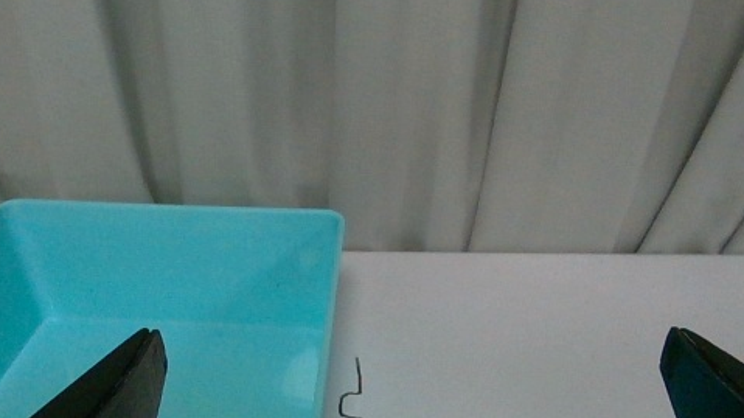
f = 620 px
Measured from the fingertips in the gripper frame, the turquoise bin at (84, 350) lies 0.199m to the left, 0.247m down and 0.258m forward.
